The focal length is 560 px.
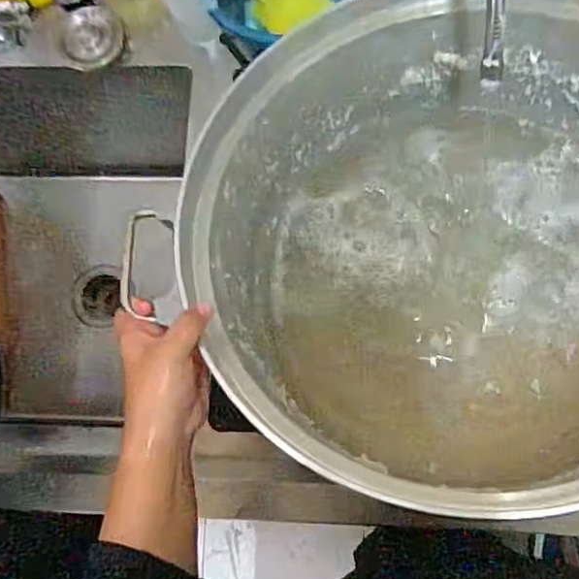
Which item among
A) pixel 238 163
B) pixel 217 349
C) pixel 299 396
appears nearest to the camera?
pixel 217 349

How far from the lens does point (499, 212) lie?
601 millimetres

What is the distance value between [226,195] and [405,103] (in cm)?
22.8

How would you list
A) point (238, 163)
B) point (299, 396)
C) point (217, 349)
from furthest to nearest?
point (299, 396) > point (238, 163) > point (217, 349)

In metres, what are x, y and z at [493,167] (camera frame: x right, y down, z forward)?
(0.229, -0.134, 0.614)

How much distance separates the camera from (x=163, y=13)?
72.0cm

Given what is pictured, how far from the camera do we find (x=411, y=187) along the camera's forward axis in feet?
2.014

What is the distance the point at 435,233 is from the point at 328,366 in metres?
0.188

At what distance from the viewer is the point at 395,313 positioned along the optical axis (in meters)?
0.599

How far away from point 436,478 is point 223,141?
373 millimetres

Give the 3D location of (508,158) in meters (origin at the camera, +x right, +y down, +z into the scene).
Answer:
(0.247, -0.145, 0.616)

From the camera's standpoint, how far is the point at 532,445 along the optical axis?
0.533 meters

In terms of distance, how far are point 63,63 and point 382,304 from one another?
0.509 metres

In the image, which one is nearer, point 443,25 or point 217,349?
point 217,349

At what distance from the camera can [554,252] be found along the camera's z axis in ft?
1.934

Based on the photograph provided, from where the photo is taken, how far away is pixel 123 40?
76.5 cm

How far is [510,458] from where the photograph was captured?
0.530 metres

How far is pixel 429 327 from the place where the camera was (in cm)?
59.4

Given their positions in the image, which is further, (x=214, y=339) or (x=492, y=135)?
(x=492, y=135)

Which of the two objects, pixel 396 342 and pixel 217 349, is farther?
pixel 396 342

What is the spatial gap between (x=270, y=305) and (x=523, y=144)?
334mm

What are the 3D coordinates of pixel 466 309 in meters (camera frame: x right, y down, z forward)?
(0.196, 0.023, 0.593)

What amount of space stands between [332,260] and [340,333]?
81mm
